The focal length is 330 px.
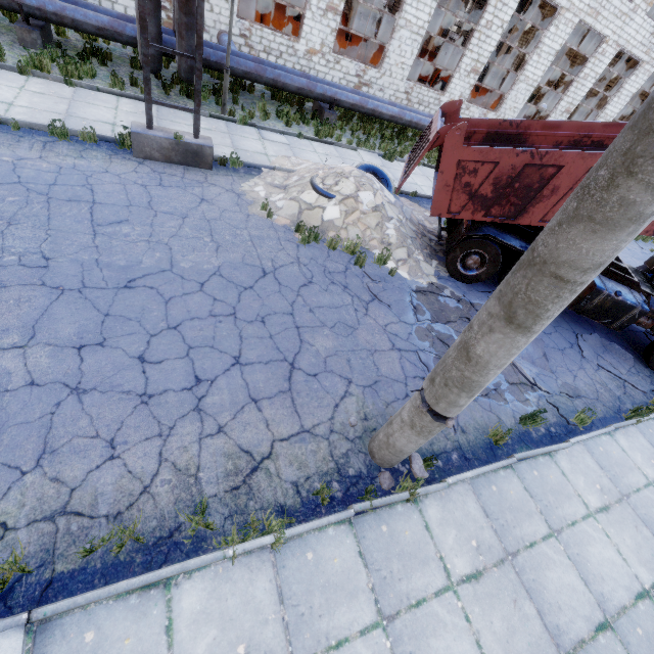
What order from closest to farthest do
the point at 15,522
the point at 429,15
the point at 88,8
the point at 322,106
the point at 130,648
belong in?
the point at 130,648 < the point at 15,522 < the point at 88,8 < the point at 322,106 < the point at 429,15

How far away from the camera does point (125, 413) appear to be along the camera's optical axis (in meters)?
3.97

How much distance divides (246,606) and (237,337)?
10.9ft

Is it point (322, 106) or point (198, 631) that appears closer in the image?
point (198, 631)

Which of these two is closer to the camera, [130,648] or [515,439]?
[130,648]

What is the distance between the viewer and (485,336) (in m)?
2.61

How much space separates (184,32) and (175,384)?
9.53m

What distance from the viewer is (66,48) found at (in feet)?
34.8

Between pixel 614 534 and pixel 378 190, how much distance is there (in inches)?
327

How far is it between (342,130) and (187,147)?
8274mm

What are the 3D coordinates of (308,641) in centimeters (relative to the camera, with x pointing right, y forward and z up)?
(-18, 315, -303)

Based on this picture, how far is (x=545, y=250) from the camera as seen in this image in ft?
6.73

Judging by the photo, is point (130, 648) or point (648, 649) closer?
point (130, 648)

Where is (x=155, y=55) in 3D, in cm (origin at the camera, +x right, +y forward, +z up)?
(-457, 873, 724)

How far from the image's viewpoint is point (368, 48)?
1869 centimetres

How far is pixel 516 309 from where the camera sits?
2.32 m

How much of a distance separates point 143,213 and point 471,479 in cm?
755

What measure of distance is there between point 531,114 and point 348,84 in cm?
2673

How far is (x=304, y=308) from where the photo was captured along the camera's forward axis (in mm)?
6168

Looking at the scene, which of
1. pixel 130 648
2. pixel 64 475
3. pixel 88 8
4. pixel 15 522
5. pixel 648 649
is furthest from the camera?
pixel 88 8

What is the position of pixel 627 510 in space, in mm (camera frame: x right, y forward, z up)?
(5011, 5445, -3054)

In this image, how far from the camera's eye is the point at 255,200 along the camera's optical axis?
26.3 ft

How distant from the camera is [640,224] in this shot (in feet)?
5.65
